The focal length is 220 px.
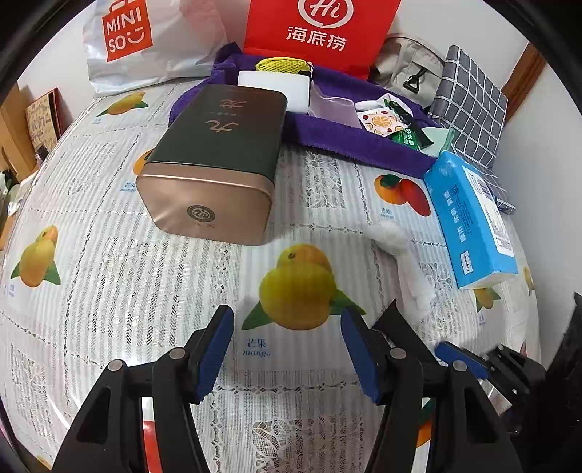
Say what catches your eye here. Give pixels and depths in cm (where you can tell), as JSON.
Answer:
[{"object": "white box", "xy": [293, 91], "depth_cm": 19.9}, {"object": "purple towel", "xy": [346, 134], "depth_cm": 19.5}, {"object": "grey checked cushion", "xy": [469, 108]}, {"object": "Miniso bag", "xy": [127, 39]}, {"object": "fruit-print tablecloth", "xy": [108, 276], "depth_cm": 12.4}, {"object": "red bag", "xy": [320, 32]}]

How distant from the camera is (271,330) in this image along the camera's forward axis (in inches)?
5.38

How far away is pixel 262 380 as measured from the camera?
122 millimetres

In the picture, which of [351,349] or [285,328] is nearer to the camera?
[351,349]

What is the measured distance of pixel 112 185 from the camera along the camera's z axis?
0.506 feet

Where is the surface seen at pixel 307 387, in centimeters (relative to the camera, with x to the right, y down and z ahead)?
(1.3, 8.7, 12.5)

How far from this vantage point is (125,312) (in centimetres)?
11.8

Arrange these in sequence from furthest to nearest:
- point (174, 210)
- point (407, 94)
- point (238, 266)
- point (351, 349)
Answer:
point (407, 94) > point (238, 266) > point (174, 210) > point (351, 349)

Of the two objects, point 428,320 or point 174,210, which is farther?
point 428,320

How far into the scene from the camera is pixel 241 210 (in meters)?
0.122

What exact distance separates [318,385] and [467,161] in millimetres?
486

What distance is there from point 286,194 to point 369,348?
142 mm

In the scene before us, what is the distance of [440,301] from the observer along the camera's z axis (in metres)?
0.175

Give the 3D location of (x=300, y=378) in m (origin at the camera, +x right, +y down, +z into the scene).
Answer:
(0.009, 0.080, 0.127)

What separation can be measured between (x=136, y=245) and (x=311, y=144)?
0.596 feet

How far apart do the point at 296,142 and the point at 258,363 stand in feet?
0.640

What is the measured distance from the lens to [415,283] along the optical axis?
0.169 meters

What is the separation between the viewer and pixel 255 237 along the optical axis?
0.148m
